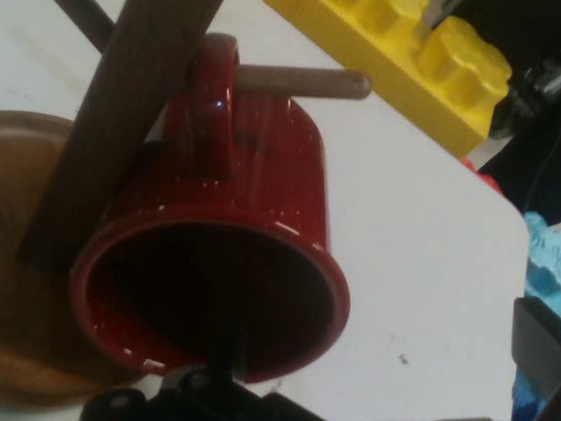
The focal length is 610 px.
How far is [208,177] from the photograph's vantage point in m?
0.196

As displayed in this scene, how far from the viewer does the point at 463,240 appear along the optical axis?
0.480m

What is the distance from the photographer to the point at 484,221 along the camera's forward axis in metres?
0.511

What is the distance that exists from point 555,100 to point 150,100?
936mm

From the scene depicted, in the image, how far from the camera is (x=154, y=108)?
19.4 centimetres

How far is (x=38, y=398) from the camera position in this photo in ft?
0.790

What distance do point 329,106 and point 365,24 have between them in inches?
14.37

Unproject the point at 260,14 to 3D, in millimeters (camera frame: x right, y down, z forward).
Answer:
(-16, -159, 504)

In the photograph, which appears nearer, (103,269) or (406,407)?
(103,269)

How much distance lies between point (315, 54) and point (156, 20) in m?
0.360

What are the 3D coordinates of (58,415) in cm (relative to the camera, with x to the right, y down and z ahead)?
(-9.2, 8.5, 25.3)

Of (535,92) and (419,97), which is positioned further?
(535,92)

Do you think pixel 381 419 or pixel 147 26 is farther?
pixel 381 419

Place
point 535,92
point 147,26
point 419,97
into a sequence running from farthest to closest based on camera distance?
1. point 535,92
2. point 419,97
3. point 147,26

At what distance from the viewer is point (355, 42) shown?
31.53 inches

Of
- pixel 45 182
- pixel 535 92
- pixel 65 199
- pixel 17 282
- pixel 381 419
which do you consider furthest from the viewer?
pixel 535 92

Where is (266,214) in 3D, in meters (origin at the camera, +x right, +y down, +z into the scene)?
(-0.004, 0.001, 0.190)

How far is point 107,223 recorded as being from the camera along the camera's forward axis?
19.4cm

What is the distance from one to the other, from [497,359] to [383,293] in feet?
0.318

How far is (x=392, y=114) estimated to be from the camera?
1.730 ft

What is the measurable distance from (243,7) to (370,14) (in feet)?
1.137

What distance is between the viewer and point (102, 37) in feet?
0.610

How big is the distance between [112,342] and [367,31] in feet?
2.185
